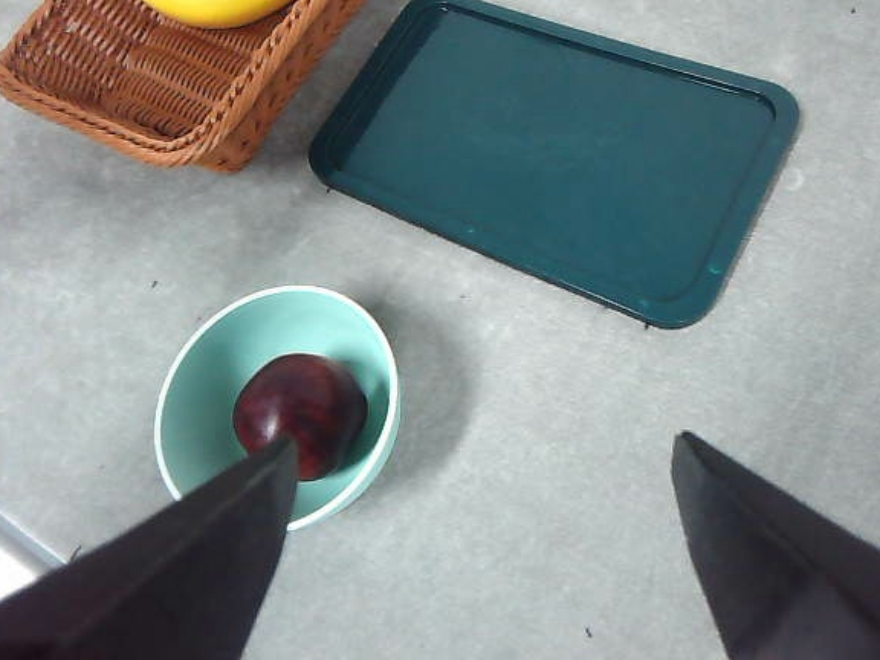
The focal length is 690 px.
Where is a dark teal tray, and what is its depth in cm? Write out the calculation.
Location: (556, 148)
Edge pixels: (367, 60), (755, 222)
Size in pixels = √((755 - 367)² + (222 - 60)²) = 420 px
Real size ≈ 27.1 cm
Depth = focal length · real size / size in pixels = 690 · 27.1 / 420 = 44.5 cm
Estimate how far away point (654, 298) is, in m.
0.36
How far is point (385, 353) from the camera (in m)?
0.33
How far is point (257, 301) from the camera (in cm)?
36.3
